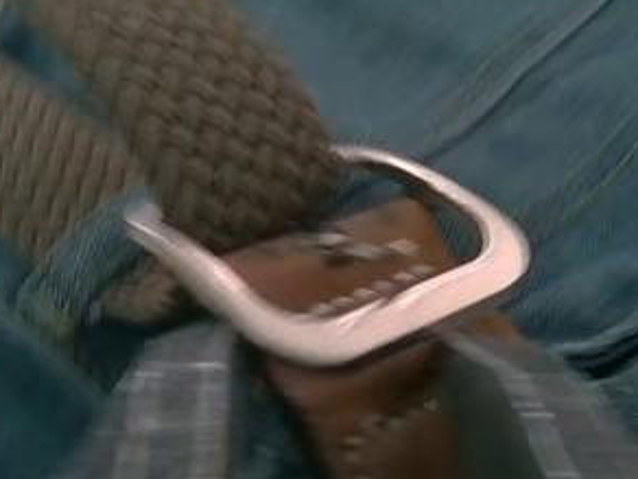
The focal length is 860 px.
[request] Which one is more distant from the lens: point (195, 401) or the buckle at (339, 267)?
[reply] the buckle at (339, 267)
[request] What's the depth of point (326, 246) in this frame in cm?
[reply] 10.4 cm
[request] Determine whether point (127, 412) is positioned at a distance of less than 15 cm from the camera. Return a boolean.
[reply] true
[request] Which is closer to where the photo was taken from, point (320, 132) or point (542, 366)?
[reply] point (542, 366)
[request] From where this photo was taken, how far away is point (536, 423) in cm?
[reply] 7.1 cm
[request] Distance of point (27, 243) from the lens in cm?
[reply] 12.1 cm
